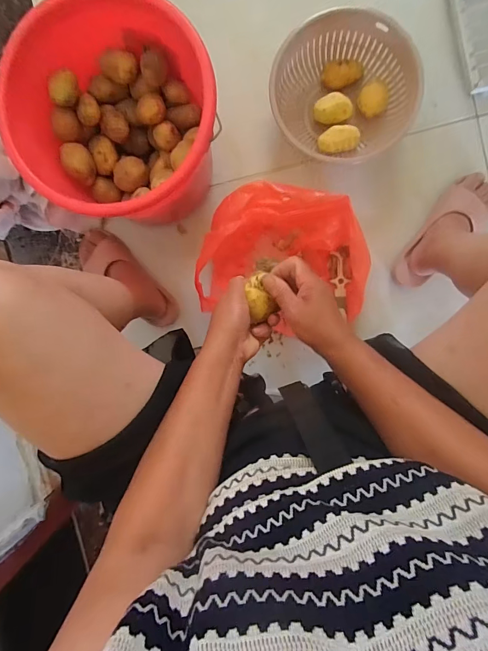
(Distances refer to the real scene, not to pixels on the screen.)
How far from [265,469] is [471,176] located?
2.266 feet

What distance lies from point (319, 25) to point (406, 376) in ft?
2.081

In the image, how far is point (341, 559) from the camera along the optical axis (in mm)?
235

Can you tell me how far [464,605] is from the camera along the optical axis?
7.59 inches

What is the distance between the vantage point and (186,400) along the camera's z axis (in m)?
0.381

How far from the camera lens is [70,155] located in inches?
22.54

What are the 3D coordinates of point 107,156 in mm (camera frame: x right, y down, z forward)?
(-234, -290, 618)

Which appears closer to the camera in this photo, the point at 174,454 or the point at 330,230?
the point at 174,454

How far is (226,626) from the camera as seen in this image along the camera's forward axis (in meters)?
0.202

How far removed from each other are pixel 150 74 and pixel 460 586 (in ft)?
2.219

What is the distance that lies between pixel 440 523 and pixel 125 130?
26.02 inches

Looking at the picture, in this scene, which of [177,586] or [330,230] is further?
[330,230]

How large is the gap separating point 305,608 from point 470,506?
14.4 cm

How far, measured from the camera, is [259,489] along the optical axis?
0.316m

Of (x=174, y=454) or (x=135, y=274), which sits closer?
(x=174, y=454)

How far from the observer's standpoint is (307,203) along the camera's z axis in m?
0.639

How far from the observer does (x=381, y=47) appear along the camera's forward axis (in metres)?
0.662

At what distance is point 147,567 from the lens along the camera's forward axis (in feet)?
0.985

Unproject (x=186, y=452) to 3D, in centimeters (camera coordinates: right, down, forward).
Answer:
(-5.6, 12.5, 35.3)

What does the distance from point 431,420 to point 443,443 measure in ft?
0.073

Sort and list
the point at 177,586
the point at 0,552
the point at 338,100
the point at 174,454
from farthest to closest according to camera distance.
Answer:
the point at 338,100 > the point at 0,552 > the point at 174,454 > the point at 177,586

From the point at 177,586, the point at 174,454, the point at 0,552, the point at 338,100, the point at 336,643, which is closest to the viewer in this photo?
the point at 336,643

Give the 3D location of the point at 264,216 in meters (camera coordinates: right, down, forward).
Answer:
(0.037, -0.195, 0.644)
